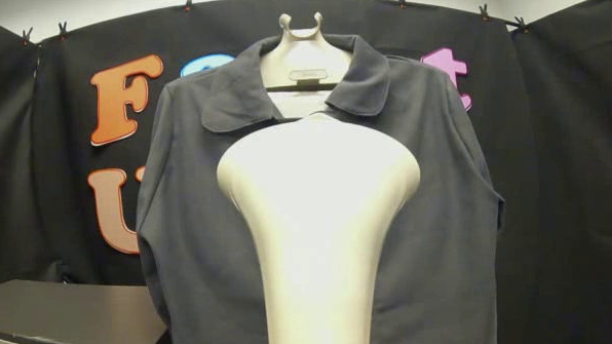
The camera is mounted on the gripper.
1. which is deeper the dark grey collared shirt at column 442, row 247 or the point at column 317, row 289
the dark grey collared shirt
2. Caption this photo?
A dark grey collared shirt hangs in front of a black curtain with colourful letters, behind a smooth cream-white object.
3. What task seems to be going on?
It seems to involve handling or tending to a hanging shirt, though the exact step isn't clear.
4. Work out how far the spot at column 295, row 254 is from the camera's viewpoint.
4.6 inches
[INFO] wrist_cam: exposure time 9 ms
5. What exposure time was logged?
The logged exposure time was 9 ms.
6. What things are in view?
In view are a dark grey shirt, a pale hanger, a cream-white flared object, a black curtain with clips, colourful letters and a dark flat surface at lower left.
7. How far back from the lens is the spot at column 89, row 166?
42.4 inches
